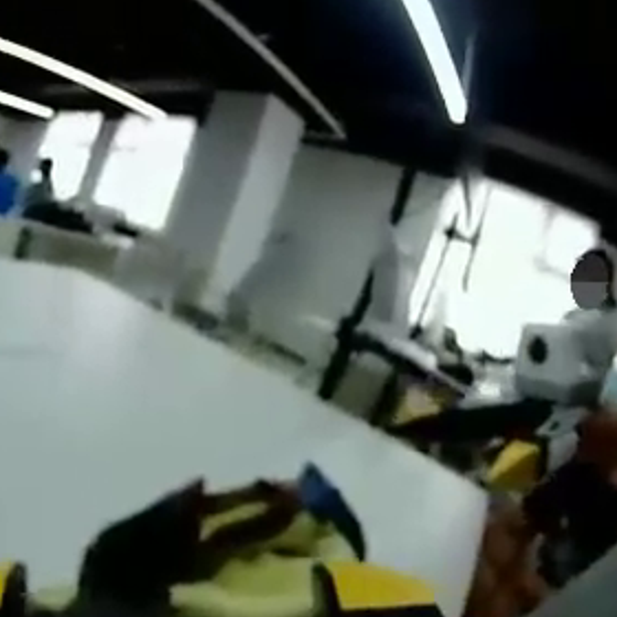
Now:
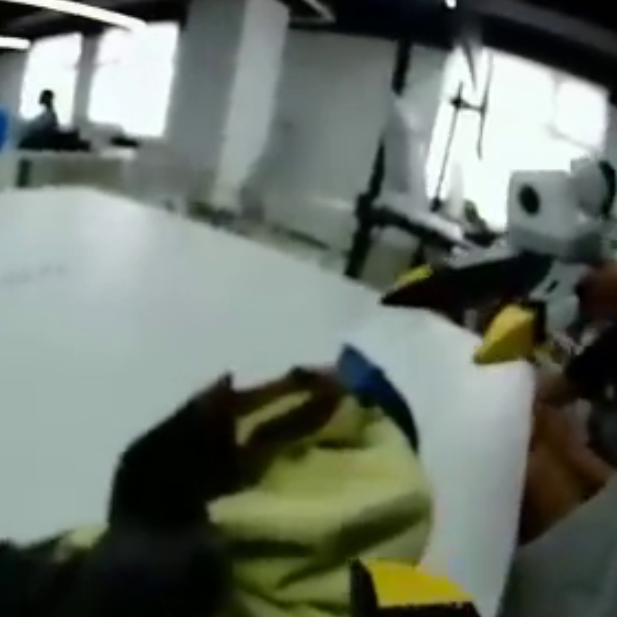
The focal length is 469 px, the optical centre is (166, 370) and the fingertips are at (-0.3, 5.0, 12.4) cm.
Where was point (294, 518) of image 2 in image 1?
[242, 610]
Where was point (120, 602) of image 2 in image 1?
out of view
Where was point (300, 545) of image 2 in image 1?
out of view
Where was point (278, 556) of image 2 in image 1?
out of view
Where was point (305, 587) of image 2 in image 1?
out of view
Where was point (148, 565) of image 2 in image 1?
out of view
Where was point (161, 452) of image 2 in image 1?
[134, 538]
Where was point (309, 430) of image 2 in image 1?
[265, 537]
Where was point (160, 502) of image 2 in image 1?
[127, 581]
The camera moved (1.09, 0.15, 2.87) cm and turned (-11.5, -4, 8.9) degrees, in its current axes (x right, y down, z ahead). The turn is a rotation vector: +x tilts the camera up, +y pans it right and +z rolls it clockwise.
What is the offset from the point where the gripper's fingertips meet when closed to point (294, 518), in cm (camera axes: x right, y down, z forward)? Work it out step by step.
Same point in image 1: (242, 610)
Lens distortion: too large to triangulate
Depth ≈ 18.2 cm
Right of the camera ≈ 5.3 cm
Down from the camera ≈ 6.2 cm
Offset = (right, down, depth) - fingertips = (5.3, 6.2, 18.2) - (-0.3, 5.0, 12.4) = (5.6, 1.2, 5.8) cm
If I closed now, would that point be between the fingertips? no
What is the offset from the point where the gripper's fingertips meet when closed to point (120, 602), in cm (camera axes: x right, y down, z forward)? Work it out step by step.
Same point in image 1: out of view, so can't triangulate
Depth ≈ 14.4 cm
Right of the camera ≈ -1.6 cm
Down from the camera ≈ 7.9 cm
Offset = (right, down, depth) - fingertips = (-1.6, 7.9, 14.4) - (-0.3, 5.0, 12.4) = (-1.3, 2.9, 2.0) cm
If I closed now, would that point be between the fingertips? no
